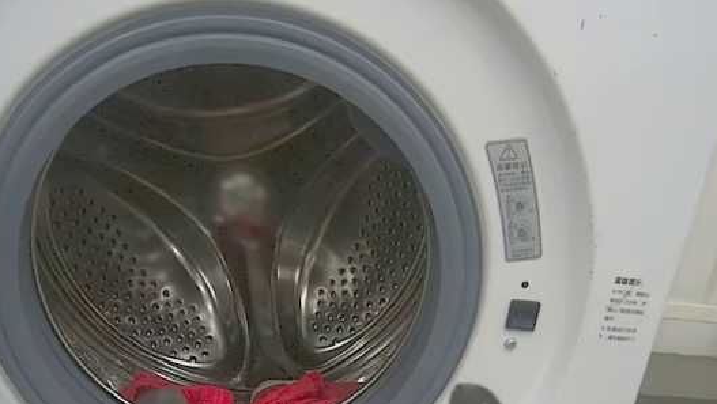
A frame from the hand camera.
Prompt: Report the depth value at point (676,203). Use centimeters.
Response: 45.7cm.

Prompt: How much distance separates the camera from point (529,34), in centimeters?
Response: 42.2cm.

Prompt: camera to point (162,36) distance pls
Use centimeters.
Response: 40.8cm.

